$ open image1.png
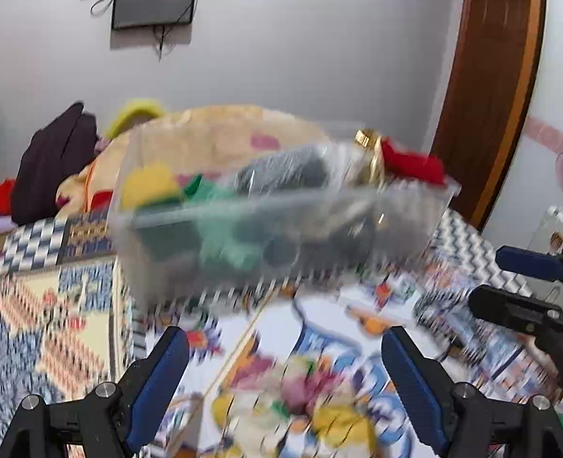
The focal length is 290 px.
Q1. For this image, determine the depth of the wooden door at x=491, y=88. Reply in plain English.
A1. The distance from the camera to the wooden door at x=491, y=88 is 148.8 cm.

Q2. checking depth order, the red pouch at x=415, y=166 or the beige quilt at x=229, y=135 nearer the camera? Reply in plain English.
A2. Of the beige quilt at x=229, y=135 and the red pouch at x=415, y=166, the one nearer the lens is the red pouch.

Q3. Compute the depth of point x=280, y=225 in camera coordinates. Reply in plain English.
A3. Point x=280, y=225 sits 17.4 cm from the camera.

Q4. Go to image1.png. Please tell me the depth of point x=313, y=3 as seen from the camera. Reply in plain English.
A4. Looking through the camera, point x=313, y=3 is about 130.3 cm away.

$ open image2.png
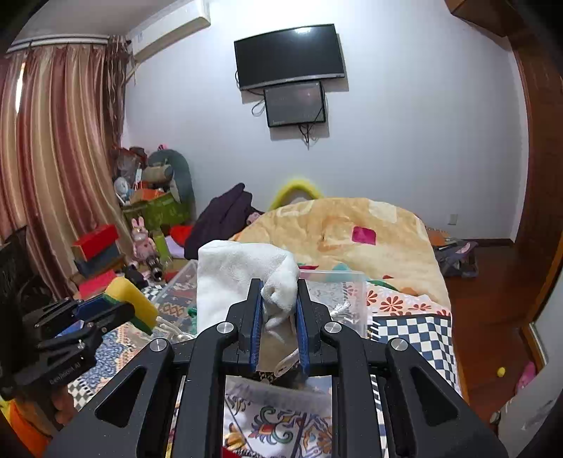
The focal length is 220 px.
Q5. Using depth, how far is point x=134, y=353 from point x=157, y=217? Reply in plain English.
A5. As the crow flies, point x=134, y=353 to point x=157, y=217 is 145.0 cm.

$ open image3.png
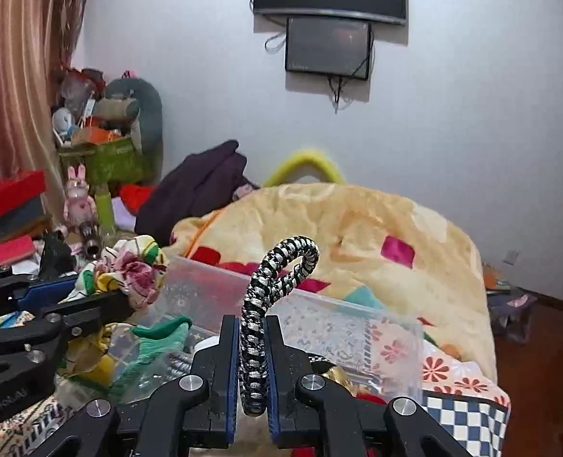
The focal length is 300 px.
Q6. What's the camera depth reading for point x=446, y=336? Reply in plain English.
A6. The camera sees point x=446, y=336 at a depth of 43.3 cm.

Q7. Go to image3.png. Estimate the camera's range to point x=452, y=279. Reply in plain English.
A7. The image puts point x=452, y=279 at a depth of 61.6 cm.

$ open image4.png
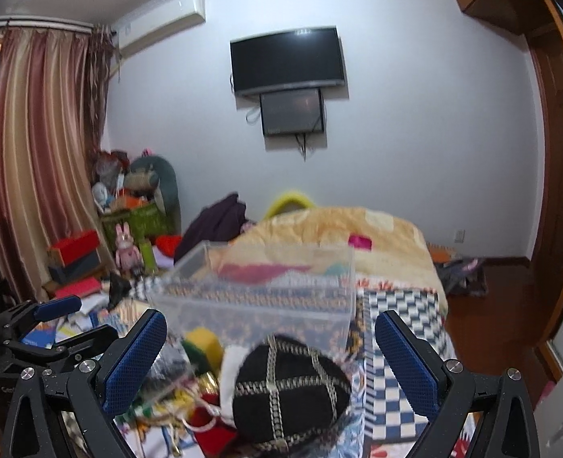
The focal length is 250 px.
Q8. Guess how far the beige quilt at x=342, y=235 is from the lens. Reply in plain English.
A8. The distance between the lens and the beige quilt at x=342, y=235 is 86.3 cm.

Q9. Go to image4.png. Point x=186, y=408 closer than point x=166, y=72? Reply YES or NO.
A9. YES.

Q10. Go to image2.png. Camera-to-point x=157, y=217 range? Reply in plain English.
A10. The estimated depth of point x=157, y=217 from the camera is 149.8 cm.

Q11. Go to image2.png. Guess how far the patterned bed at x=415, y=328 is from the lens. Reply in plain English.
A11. The camera is separated from the patterned bed at x=415, y=328 by 22.9 cm.

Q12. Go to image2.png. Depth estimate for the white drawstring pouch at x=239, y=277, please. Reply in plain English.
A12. From where the picture was taken, the white drawstring pouch at x=239, y=277 is about 14.0 cm away.

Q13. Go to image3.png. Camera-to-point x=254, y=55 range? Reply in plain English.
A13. Point x=254, y=55 sits 136.0 cm from the camera.

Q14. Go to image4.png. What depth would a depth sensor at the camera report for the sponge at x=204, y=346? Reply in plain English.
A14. The camera sees the sponge at x=204, y=346 at a depth of 21.8 cm.

